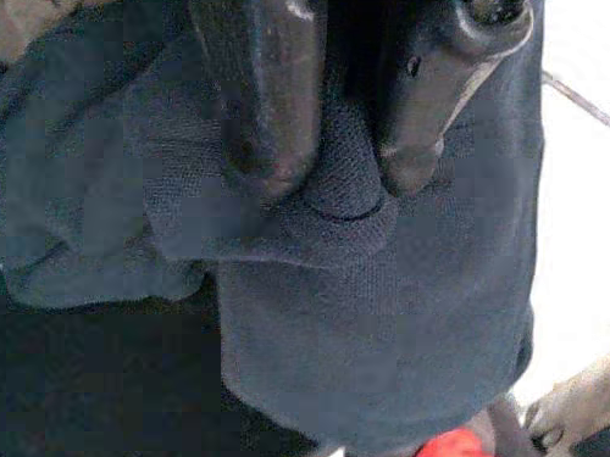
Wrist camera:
I'm trying to tell which is farther from the camera, the point at (510, 279) or the point at (583, 205). Reply in plain English. The point at (583, 205) is further.
What is the distance between the camera and the point at (226, 233)? [centimetres] Reply in plain English. I'd estimate 9.9 centimeters.
quick q: the point at (178, 410) farther from cam than the point at (497, 166)? Reply YES or NO. YES
